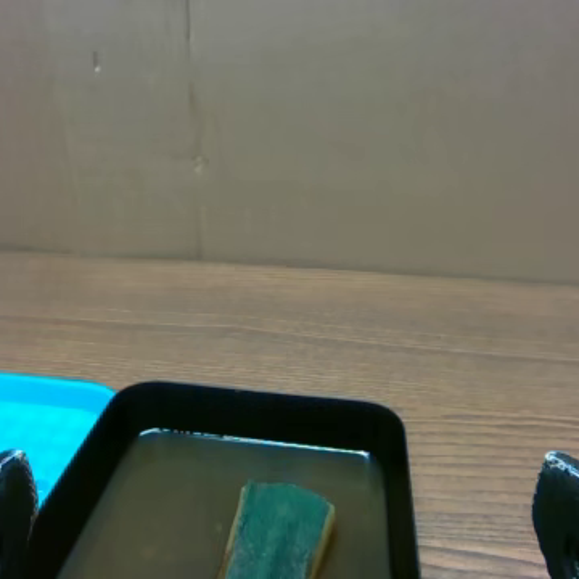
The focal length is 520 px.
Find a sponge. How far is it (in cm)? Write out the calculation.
Pixel: (280, 531)
Endpoints: (233, 525), (323, 550)
Size in pixels = √((323 − 233)² + (550 − 525)²) = 93 px
True size ≈ 4.7 cm
Depth = focal length × true size ÷ size in pixels = 520 × 4.7 ÷ 93 = 26.3 cm
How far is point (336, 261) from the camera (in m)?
0.63
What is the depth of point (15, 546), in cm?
8.9
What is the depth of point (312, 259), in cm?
63.2
